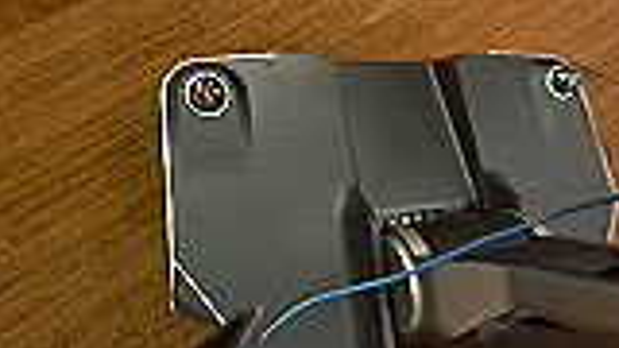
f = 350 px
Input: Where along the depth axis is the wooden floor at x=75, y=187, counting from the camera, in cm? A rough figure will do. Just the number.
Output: 64
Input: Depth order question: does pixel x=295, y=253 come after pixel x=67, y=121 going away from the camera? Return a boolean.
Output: False
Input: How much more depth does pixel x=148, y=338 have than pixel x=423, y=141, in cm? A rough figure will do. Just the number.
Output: 12
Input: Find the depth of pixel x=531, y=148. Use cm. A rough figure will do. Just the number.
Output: 52
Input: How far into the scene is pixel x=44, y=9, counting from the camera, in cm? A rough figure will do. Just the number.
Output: 67
